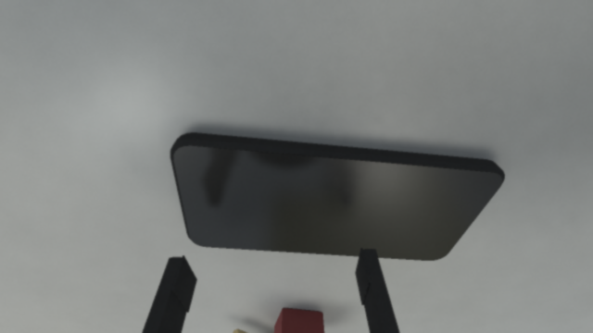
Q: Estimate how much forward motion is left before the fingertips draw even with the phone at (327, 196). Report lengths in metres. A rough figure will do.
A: 0.02
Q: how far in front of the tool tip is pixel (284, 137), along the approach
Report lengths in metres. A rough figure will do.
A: 0.03
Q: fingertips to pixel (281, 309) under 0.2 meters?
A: yes
